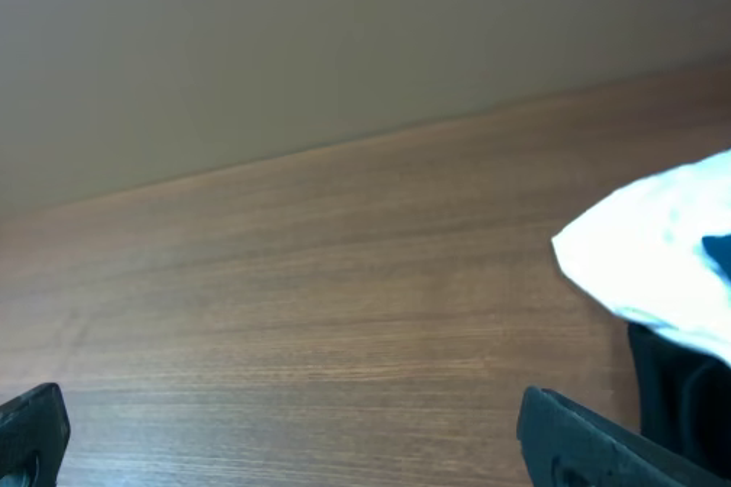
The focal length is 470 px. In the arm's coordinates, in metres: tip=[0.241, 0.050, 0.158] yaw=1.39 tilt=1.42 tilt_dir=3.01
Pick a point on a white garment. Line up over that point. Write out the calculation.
White garment: at (631, 254)
Where the gripper would land: below the image
Offset right in the image ≈ 0.173 m
Offset up in the image ≈ 0.187 m
Image right, in the arm's axes = (cos(yaw), sin(yaw)) = (cos(1.39), sin(1.39)) = (0.180, 0.984)
Image up, in the arm's axes = (-sin(yaw), cos(yaw)) = (-0.984, 0.180)
Move = offset right × image right + offset up × image up = 0.173 × (0.180, 0.984) + 0.187 × (-0.984, 0.180) = (-0.153, 0.204) m
New position = tip + move = (0.241, 0.050) + (-0.153, 0.204) = (0.088, 0.254) m
Distance to move = √((-0.153)² + 0.204²) = 0.255 m
Lined up to begin with (within 0.02 m)? 0.255 ≥ 0.02, so no
